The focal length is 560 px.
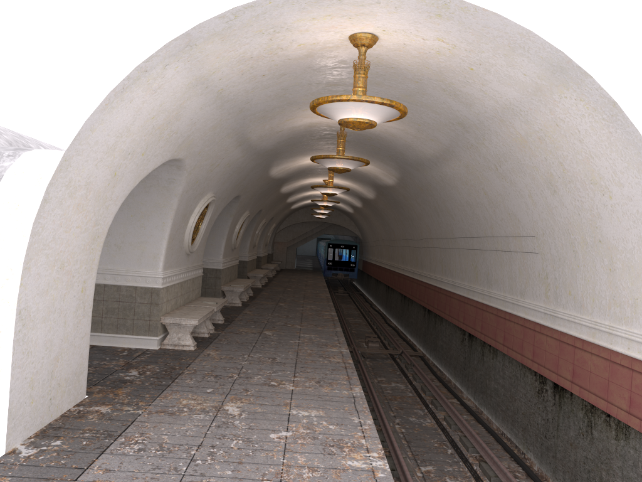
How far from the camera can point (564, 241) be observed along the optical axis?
682cm

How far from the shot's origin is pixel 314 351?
958 cm

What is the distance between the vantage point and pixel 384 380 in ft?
41.5

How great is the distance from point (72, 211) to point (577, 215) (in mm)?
5324

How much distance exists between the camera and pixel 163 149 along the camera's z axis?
6.54 m

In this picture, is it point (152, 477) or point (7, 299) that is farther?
point (7, 299)

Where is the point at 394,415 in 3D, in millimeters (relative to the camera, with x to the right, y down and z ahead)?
(1320, 3144, 10046)

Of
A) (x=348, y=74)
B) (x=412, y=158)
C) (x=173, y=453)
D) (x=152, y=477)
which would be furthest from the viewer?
(x=412, y=158)

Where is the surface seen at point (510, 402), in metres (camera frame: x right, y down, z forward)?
(3.03, 2.58, 8.88)

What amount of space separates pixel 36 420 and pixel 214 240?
32.7 ft

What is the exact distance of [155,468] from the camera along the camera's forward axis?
4.41m

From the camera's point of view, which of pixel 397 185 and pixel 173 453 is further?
pixel 397 185

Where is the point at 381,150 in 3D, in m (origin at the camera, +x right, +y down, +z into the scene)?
(1.27, -1.88, 11.64)

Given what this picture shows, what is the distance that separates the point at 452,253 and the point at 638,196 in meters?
7.40

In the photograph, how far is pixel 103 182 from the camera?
5.51m

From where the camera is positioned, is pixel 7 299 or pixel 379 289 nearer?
pixel 7 299

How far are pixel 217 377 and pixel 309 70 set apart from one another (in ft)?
13.5

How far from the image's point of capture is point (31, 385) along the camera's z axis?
4845mm

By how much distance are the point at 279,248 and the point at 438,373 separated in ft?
74.5

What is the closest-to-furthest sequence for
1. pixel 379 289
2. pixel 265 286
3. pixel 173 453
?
pixel 173 453 → pixel 265 286 → pixel 379 289

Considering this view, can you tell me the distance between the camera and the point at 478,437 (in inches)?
319

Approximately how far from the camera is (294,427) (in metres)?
5.62

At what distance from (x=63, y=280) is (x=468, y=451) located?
19.7ft
